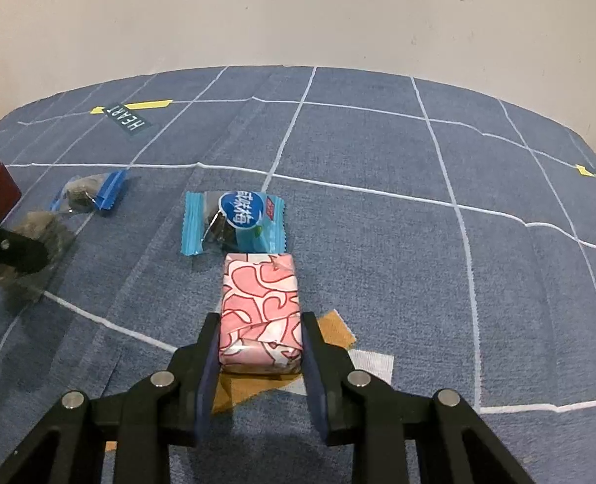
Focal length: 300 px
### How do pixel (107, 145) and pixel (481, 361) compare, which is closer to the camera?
Pixel (481, 361).

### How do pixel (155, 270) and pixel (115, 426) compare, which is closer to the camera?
Pixel (115, 426).

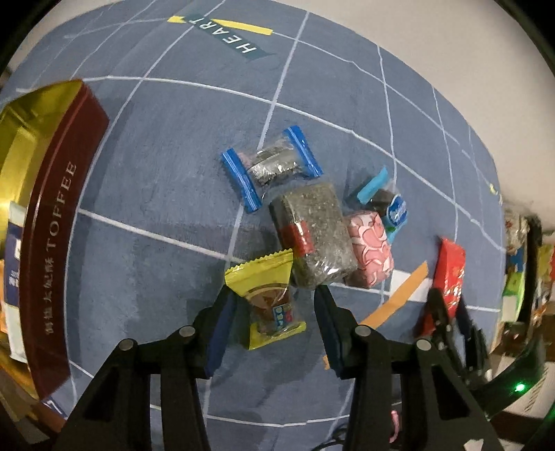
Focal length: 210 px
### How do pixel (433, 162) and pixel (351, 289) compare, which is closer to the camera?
Pixel (351, 289).

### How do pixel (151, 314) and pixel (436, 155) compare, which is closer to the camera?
Pixel (151, 314).

